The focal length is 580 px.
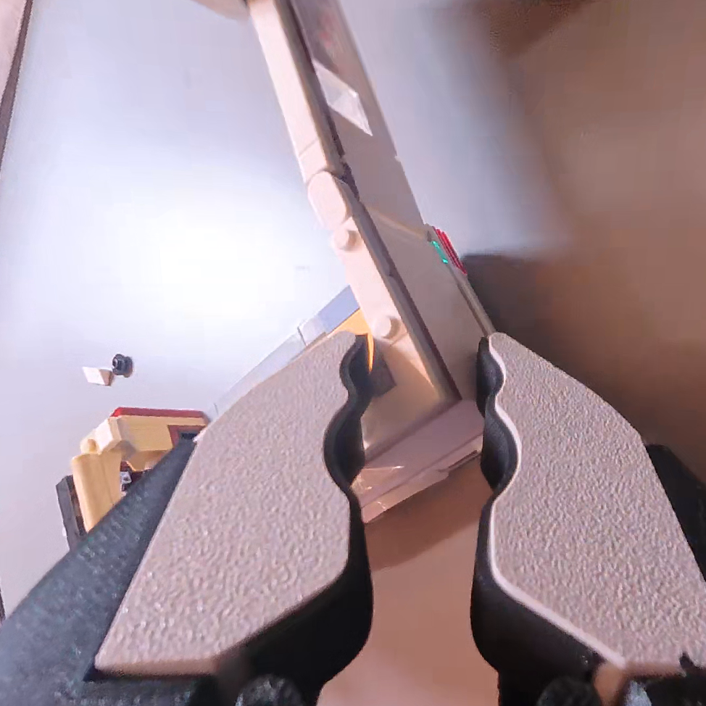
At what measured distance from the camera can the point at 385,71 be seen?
224 millimetres

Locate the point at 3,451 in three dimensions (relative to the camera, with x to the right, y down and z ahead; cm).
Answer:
(-20.8, 6.3, 38.5)

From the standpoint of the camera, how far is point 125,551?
0.078 metres

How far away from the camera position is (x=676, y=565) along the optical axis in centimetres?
6.8

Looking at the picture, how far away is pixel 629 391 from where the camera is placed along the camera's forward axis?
0.505 ft

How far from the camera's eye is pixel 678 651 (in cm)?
5.8

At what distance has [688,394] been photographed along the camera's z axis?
0.144 m

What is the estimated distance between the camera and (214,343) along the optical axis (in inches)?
10.63

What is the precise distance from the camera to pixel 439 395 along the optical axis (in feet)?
0.386

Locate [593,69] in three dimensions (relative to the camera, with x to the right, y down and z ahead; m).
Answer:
(0.074, -0.084, 0.172)

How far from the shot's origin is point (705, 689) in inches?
2.16
